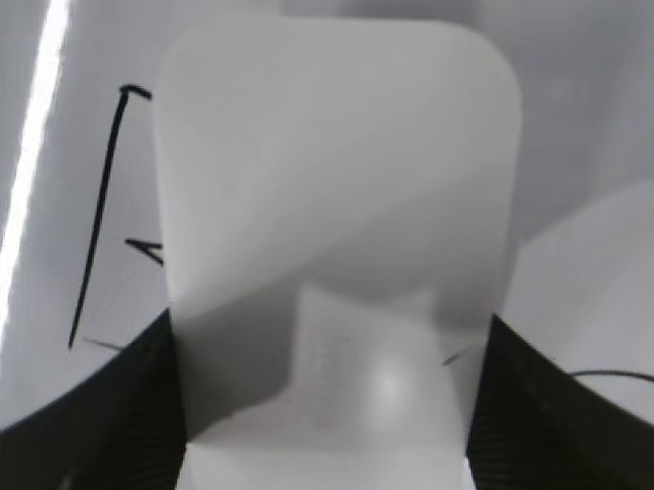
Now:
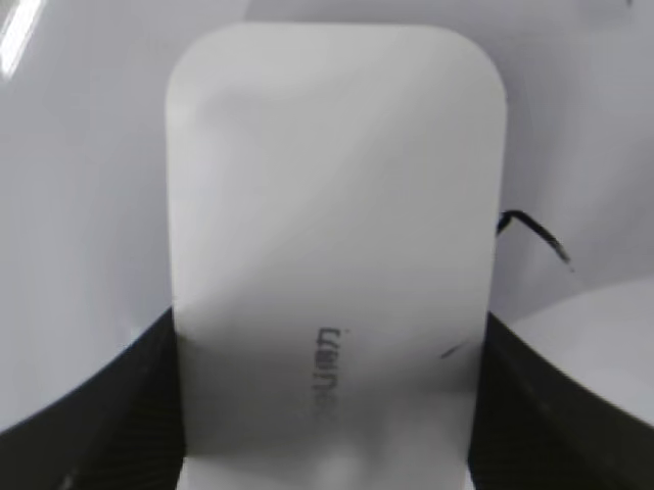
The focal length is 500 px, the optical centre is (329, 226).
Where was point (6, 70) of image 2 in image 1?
out of view
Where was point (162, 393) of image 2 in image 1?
on the gripper
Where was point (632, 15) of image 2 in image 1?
out of view
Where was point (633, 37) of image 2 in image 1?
out of view
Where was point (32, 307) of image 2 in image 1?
out of view
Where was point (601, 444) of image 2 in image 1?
on the gripper
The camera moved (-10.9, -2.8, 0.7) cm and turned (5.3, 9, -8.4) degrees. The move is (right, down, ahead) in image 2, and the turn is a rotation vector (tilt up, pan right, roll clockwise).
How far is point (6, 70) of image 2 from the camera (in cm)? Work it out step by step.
Match in image 1: out of view, so can't triangulate
Depth by eye ≈ 11.7 cm
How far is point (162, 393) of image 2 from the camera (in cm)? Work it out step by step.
Match in image 1: it moves with the camera, so can't triangulate
Depth by eye ≈ 9.2 cm
